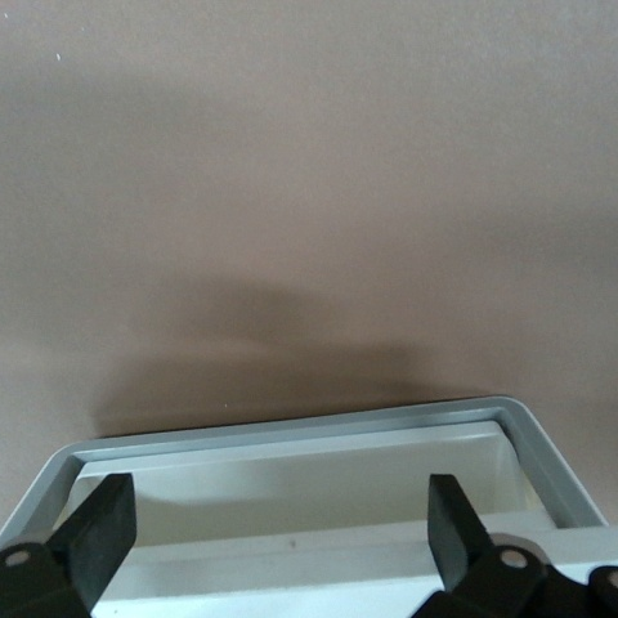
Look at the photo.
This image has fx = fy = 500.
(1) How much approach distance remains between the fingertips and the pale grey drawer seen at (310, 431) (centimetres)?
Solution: Approx. 12.9 centimetres.
